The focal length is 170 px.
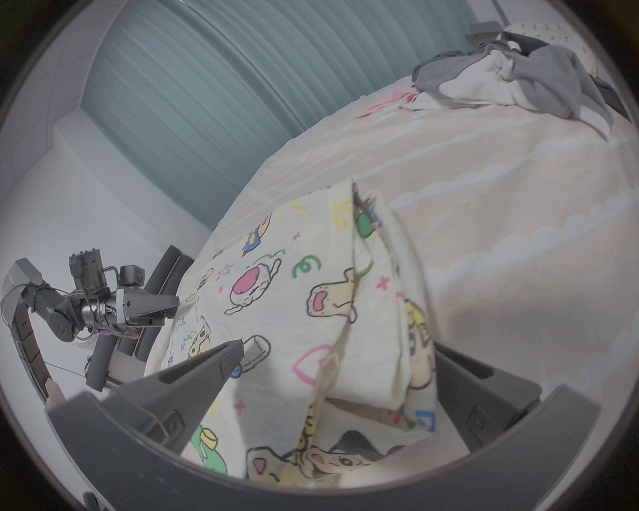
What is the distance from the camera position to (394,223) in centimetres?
9.9

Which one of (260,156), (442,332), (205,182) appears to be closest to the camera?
(442,332)

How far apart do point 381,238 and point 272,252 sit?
0.085 m

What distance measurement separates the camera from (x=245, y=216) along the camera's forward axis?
0.420 metres

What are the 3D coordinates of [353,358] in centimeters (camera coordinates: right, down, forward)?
(1.5, 4.6, 7.0)

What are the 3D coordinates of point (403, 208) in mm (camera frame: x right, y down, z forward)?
(70, -39, 131)

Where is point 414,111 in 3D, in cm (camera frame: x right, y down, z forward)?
(17.9, -27.0, 23.7)

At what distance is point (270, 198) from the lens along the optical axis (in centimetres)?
37.8

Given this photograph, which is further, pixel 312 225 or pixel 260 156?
pixel 260 156

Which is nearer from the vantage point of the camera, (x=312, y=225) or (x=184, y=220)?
(x=312, y=225)

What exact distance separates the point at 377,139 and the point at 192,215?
2.275 m

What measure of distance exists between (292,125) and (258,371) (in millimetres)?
1484

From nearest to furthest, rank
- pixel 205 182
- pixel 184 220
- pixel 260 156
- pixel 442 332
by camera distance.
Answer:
pixel 442 332, pixel 260 156, pixel 205 182, pixel 184 220

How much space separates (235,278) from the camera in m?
0.146

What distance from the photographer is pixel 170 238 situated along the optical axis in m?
1.523

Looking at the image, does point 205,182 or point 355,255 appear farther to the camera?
point 205,182

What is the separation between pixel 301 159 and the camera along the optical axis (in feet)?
1.406

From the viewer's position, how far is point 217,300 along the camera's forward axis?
0.141 m

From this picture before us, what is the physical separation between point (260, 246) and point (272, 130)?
1.425 meters

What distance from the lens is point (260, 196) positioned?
0.456 metres

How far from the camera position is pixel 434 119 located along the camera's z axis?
177 mm

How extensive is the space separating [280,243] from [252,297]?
4.8 cm

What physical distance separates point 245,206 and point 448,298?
0.553 metres
